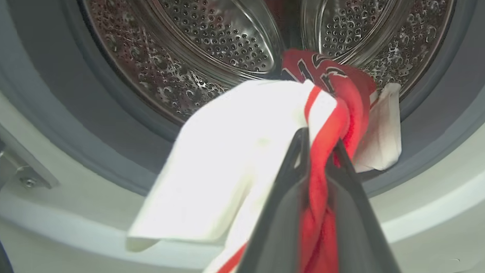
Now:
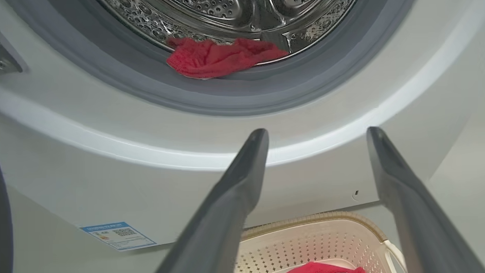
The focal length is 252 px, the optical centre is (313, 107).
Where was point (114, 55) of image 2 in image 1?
[152, 164]
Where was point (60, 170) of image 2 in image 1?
[85, 264]
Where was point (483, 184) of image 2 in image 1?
out of view
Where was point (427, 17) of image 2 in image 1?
out of view
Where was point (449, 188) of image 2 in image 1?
out of view
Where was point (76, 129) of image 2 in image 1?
[106, 233]
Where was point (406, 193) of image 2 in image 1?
on the gripper
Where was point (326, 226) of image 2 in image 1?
out of view
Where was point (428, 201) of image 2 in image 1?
on the gripper
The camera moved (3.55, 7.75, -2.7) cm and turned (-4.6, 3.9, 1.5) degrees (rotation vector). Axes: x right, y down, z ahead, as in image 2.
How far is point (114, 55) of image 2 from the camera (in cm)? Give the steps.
In image 1: (152, 164)
Lens distortion: too large to triangulate
Depth by eye ≈ 21.1 cm
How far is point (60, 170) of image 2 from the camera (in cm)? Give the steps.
In image 1: (85, 264)
Lens distortion: too large to triangulate
Depth by eye ≈ 26.3 cm
